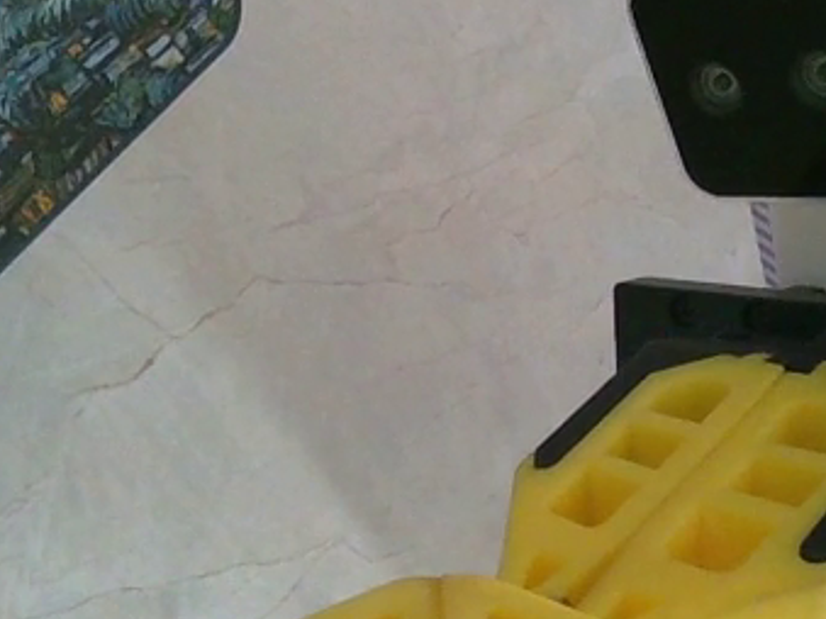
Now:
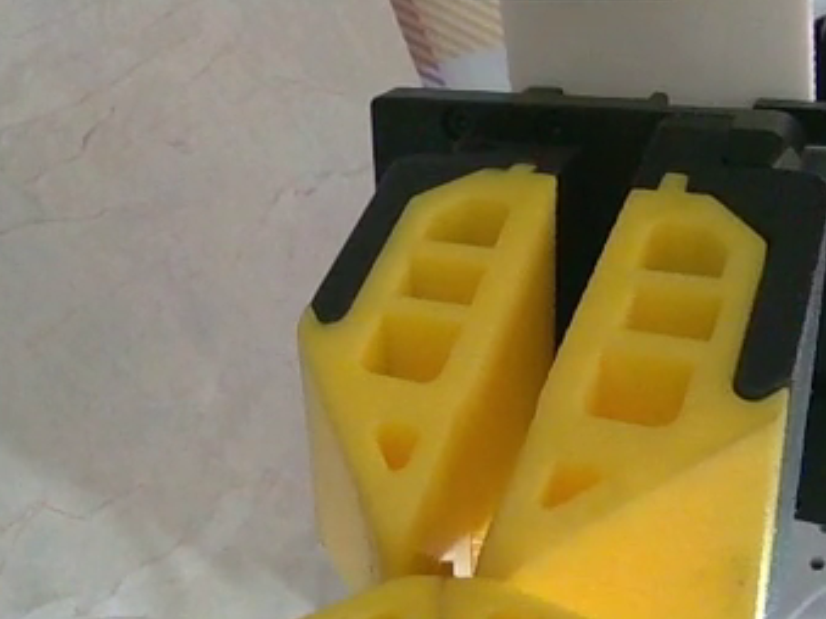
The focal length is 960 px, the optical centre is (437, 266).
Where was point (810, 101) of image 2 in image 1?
moved
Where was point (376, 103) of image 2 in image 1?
moved
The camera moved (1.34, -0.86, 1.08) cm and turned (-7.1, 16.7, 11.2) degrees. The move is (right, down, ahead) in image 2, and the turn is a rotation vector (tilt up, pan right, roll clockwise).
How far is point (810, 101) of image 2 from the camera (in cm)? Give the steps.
In image 1: it moved, so can't triangulate
Depth ≈ 15.4 cm
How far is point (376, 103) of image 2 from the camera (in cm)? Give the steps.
In image 1: it moved, so can't triangulate
Depth ≈ 16.3 cm
